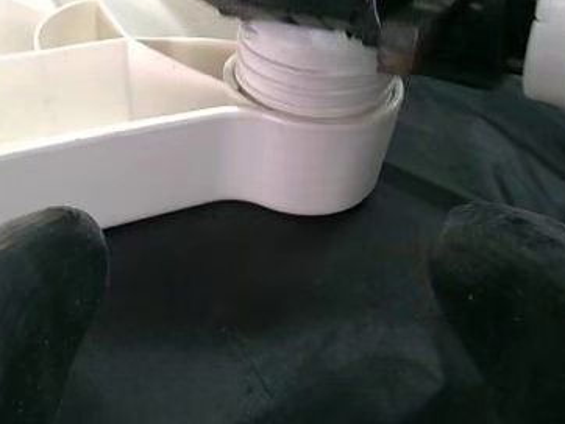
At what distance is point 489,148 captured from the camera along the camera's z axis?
246 mm

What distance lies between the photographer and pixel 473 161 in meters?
0.238

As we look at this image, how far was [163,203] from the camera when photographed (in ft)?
0.590

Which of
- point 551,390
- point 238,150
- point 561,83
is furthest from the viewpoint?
point 238,150

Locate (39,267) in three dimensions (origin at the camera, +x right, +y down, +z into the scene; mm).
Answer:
(-30, 7, 77)

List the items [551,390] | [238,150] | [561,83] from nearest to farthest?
[551,390], [561,83], [238,150]

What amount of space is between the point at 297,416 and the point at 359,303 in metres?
0.040

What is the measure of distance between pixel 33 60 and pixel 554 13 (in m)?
0.123

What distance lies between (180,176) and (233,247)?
2.6 cm

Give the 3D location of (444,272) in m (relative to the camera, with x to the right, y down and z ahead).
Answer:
(0.023, 0.009, 0.098)

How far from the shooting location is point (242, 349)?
16.1 cm

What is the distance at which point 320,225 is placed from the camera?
0.198 metres

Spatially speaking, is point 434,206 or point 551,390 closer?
point 551,390

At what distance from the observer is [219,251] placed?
18.4 cm

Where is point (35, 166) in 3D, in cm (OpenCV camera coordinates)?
(-5.9, -1.1, 14.6)

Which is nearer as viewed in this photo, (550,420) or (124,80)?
(550,420)

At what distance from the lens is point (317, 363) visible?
16.1 centimetres

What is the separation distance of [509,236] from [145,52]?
127 mm

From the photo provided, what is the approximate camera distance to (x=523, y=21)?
0.128 metres

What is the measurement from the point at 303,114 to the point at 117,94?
0.180 feet

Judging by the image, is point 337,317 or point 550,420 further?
point 337,317

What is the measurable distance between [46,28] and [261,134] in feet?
0.259

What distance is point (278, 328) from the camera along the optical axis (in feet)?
0.549
